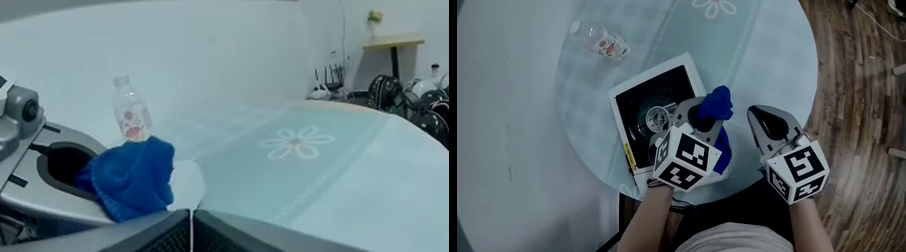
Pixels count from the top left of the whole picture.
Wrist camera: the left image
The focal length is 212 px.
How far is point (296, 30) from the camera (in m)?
1.876
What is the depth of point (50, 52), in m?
0.687
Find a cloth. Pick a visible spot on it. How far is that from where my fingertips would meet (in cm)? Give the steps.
Where the fingertips would meet: at (182, 203), depth ~ 10.7 cm
Cloth: at (127, 179), depth ~ 12.9 cm
Forward = object depth - fingertip depth = 12.9 - 10.7 = 2.2 cm
Right of the fingertips ~ -3.7 cm
Down from the fingertips ~ -0.4 cm
Total distance = sqrt(forward**2 + right**2 + down**2) = sqrt(2.2**2 + (-3.7)**2 + (-0.4)**2) = 4.3 cm
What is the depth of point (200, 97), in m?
1.134
